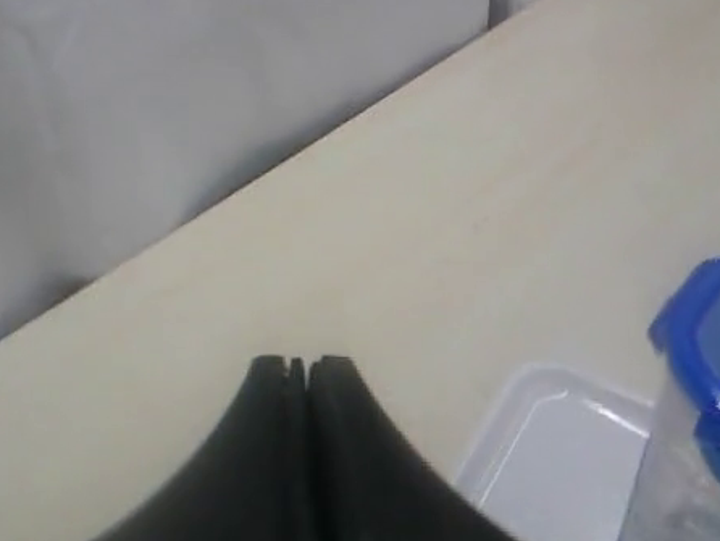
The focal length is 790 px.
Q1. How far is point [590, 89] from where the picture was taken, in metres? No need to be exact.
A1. 0.70 metres

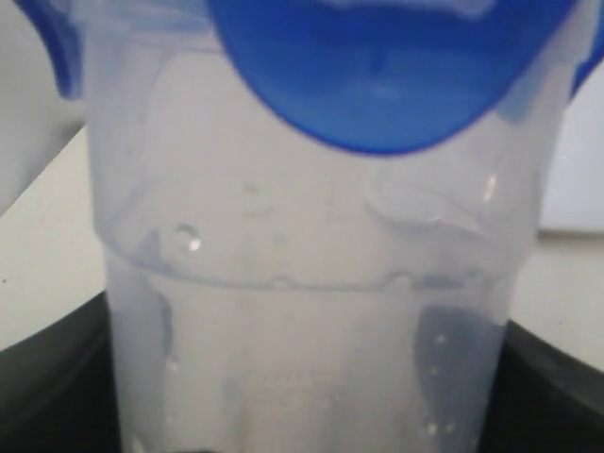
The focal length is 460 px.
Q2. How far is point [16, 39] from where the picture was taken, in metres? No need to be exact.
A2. 0.36 metres

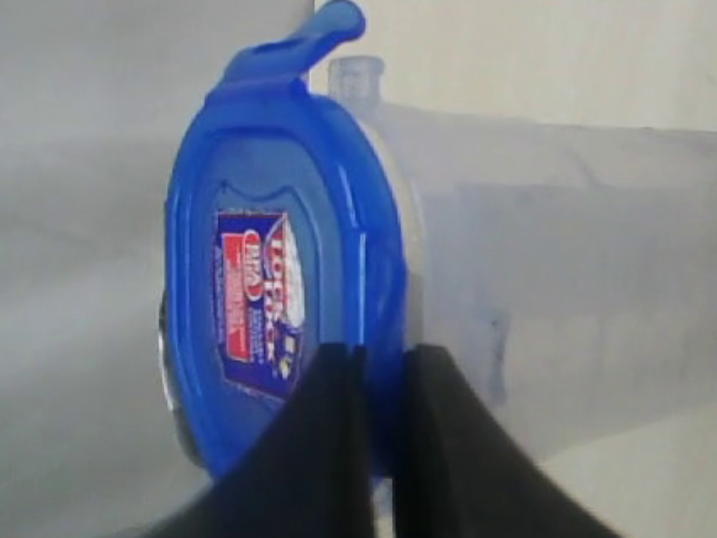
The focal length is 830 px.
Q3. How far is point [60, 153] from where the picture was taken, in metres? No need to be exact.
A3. 0.47 metres

